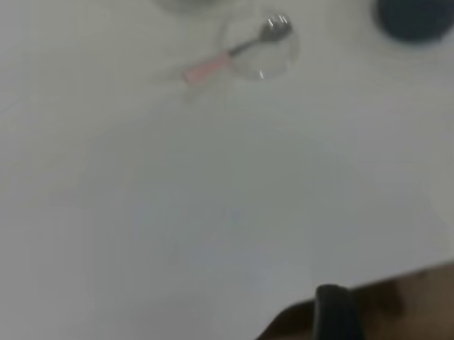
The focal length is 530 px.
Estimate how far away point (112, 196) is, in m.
0.52
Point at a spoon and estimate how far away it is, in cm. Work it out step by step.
Location: (276, 28)
Endpoints: (189, 83), (289, 20)
Span in pixels = sqrt((289 - 189)**2 + (83 - 20)**2) = 118 px
Real span ~ 13.0 cm
Depth = focal length * real span / span in pixels = 530 * 13.0 / 118 = 58.4 cm
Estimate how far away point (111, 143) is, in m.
0.54
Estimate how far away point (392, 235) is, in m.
0.53
